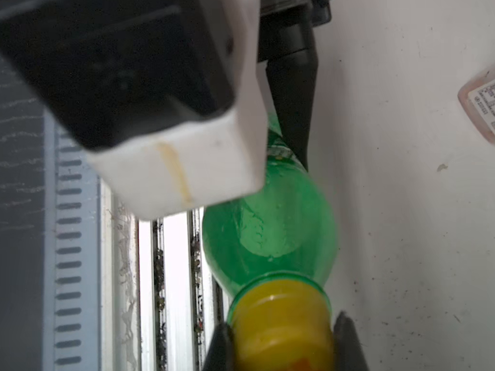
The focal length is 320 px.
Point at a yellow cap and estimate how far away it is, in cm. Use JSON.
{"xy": [278, 317], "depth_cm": 8.1}
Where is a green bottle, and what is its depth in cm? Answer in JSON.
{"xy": [288, 251], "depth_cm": 11.2}
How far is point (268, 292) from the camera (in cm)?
8.8
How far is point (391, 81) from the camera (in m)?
0.326
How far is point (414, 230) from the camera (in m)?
0.306
